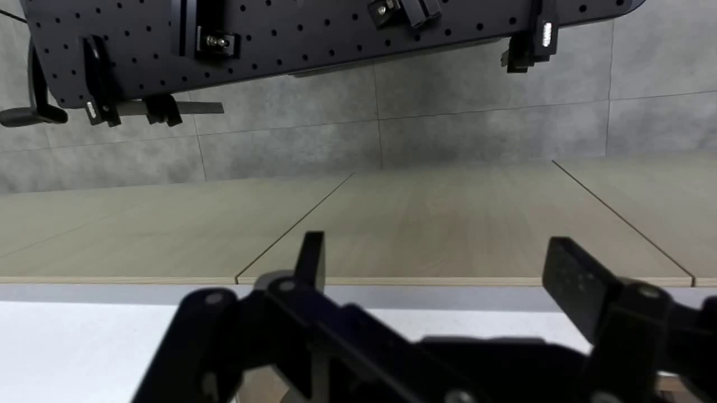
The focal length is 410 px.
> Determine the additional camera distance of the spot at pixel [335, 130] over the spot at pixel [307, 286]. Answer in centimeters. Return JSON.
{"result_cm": 111.1}
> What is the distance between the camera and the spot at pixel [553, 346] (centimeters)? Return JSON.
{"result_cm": 9.6}
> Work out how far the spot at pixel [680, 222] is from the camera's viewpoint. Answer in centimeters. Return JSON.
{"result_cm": 51.7}
